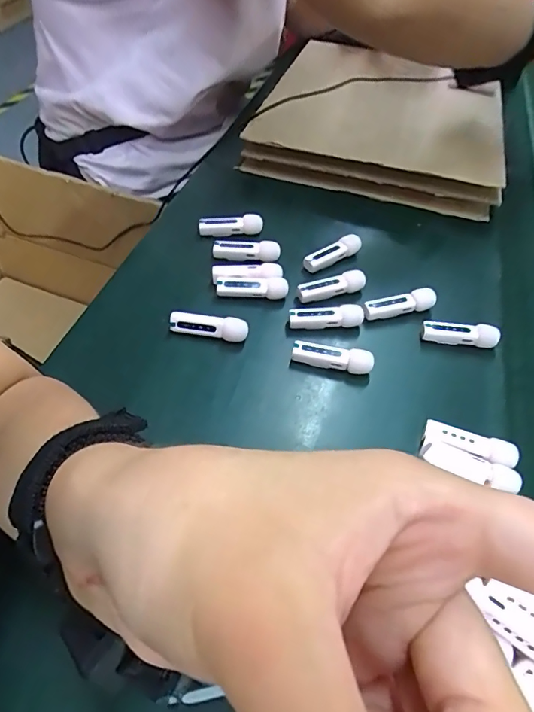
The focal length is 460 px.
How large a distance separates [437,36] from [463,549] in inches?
20.42

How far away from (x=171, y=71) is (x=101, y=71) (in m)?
0.09

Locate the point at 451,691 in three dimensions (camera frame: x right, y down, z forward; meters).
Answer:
(0.034, 0.061, 0.084)

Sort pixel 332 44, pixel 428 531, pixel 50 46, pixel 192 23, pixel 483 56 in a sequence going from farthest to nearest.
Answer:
pixel 332 44
pixel 50 46
pixel 192 23
pixel 483 56
pixel 428 531

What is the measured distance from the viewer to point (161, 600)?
7.9 cm

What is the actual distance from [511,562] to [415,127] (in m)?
0.66

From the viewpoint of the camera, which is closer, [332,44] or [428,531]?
[428,531]

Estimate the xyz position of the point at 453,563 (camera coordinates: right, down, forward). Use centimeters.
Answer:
(3.7, 4.1, 9.2)

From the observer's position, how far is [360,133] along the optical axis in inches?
26.36

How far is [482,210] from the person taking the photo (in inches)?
20.04

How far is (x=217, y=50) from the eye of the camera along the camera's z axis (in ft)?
1.90

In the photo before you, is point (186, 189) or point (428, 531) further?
point (186, 189)

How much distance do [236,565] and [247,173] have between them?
55.5 cm

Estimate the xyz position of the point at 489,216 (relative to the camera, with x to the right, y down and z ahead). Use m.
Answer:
(0.247, -0.155, 0.513)

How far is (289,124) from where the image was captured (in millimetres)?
688

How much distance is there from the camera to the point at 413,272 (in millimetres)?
493

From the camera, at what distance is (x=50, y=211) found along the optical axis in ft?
2.39

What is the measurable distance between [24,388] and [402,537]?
23.0cm

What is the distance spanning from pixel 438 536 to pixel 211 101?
0.71 m

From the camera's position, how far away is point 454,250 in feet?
1.61

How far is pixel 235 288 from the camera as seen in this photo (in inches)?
16.32

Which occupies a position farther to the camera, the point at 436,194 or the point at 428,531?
the point at 436,194

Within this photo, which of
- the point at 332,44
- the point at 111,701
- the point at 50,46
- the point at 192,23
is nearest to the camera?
the point at 111,701
